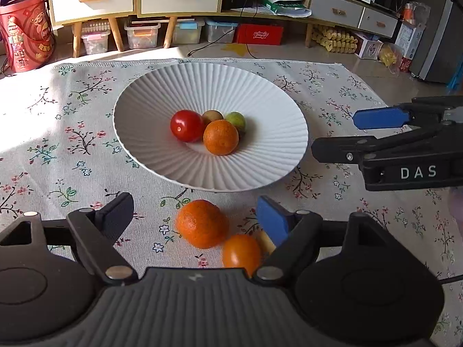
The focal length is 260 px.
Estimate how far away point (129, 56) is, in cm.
112.2
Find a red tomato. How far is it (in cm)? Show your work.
Pixel: (186, 123)
Edges: (170, 126), (204, 126)
Span in the image = 204 - 170 = 34 px
Real span ≈ 3.6 cm
Distance = focal length * real span / span in the image = 260 * 3.6 / 34 = 27.5 cm
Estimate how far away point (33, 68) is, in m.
1.009
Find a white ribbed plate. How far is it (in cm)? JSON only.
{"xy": [272, 147], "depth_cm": 26.1}
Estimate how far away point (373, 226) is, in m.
0.074
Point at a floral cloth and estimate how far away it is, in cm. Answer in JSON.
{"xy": [34, 142], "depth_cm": 26.3}
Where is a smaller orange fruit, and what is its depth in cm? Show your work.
Pixel: (221, 136)
Edges: (221, 119), (221, 155)
Span in the image = 155 - 119 = 36 px
Real span ≈ 3.6 cm
Distance = focal length * real span / span in the image = 260 * 3.6 / 36 = 26.0 cm
